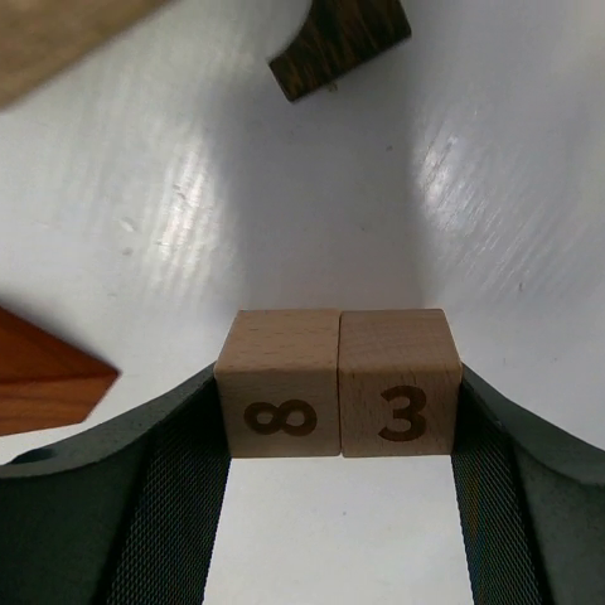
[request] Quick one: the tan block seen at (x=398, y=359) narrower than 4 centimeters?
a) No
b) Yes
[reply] b
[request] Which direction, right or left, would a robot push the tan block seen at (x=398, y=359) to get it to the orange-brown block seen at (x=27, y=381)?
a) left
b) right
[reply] a
